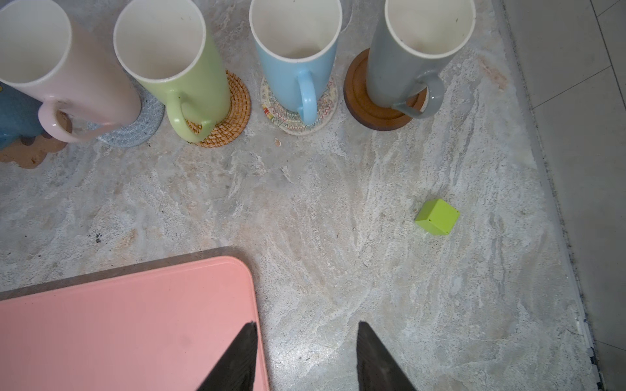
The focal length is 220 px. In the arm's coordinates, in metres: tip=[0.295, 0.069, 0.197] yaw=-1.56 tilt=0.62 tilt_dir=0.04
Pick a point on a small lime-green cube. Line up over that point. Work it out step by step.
Small lime-green cube: at (438, 216)
Going straight down, the gripper lands at: (306, 274)
Offset right in the picture ≈ 0.155 m
Offset up in the picture ≈ 0.066 m
Picture right, in the arm's axes = (cos(yaw), sin(yaw)) = (cos(-1.56), sin(-1.56)) = (0.011, -1.000)
Picture up, in the arm's axes = (-sin(yaw), cos(yaw)) = (1.000, 0.011)
Move = offset right × picture right + offset up × picture up = 0.155 × (0.011, -1.000) + 0.066 × (1.000, 0.011) = (0.068, -0.154) m
New position = tip + move = (0.295, 0.069) + (0.068, -0.154) = (0.363, -0.085) m
Length of the move = √(0.068² + (-0.154)²) = 0.168 m
Lined up already (within 0.02 m)? 0.168 ≥ 0.02, so no
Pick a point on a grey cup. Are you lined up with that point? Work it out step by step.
Grey cup: at (424, 30)
Going straight down, the gripper lands at: (306, 274)
Offset right in the picture ≈ 0.127 m
Offset up in the picture ≈ 0.249 m
Picture right, in the arm's axes = (cos(yaw), sin(yaw)) = (cos(-1.56), sin(-1.56)) = (0.011, -1.000)
Picture up, in the arm's axes = (-sin(yaw), cos(yaw)) = (1.000, 0.011)
Move = offset right × picture right + offset up × picture up = 0.127 × (0.011, -1.000) + 0.249 × (1.000, 0.011) = (0.250, -0.124) m
New position = tip + move = (0.295, 0.069) + (0.250, -0.124) = (0.545, -0.055) m
Length of the move = √(0.250² + (-0.124)²) = 0.279 m
Lined up (within 0.02 m)? 0.279 ≥ 0.02, so no
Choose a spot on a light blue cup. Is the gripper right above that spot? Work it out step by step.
Light blue cup: at (296, 27)
Going straight down, the gripper lands at: (306, 274)
Offset right in the picture ≈ -0.012 m
Offset up in the picture ≈ 0.249 m
Picture right, in the arm's axes = (cos(yaw), sin(yaw)) = (cos(-1.56), sin(-1.56)) = (0.011, -1.000)
Picture up, in the arm's axes = (-sin(yaw), cos(yaw)) = (1.000, 0.011)
Move = offset right × picture right + offset up × picture up = -0.012 × (0.011, -1.000) + 0.249 × (1.000, 0.011) = (0.249, 0.015) m
New position = tip + move = (0.295, 0.069) + (0.249, 0.015) = (0.544, 0.084) m
Length of the move = √(0.249² + 0.015²) = 0.249 m
Lined up (within 0.02 m)? 0.249 ≥ 0.02, so no
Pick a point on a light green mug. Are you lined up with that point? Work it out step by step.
Light green mug: at (166, 50)
Going straight down, the gripper lands at: (306, 274)
Offset right in the picture ≈ -0.149 m
Offset up in the picture ≈ 0.222 m
Picture right, in the arm's axes = (cos(yaw), sin(yaw)) = (cos(-1.56), sin(-1.56)) = (0.011, -1.000)
Picture up, in the arm's axes = (-sin(yaw), cos(yaw)) = (1.000, 0.011)
Move = offset right × picture right + offset up × picture up = -0.149 × (0.011, -1.000) + 0.222 × (1.000, 0.011) = (0.220, 0.151) m
New position = tip + move = (0.295, 0.069) + (0.220, 0.151) = (0.515, 0.220) m
Length of the move = √(0.220² + 0.151²) = 0.267 m
Lined up (within 0.02 m)? 0.267 ≥ 0.02, so no
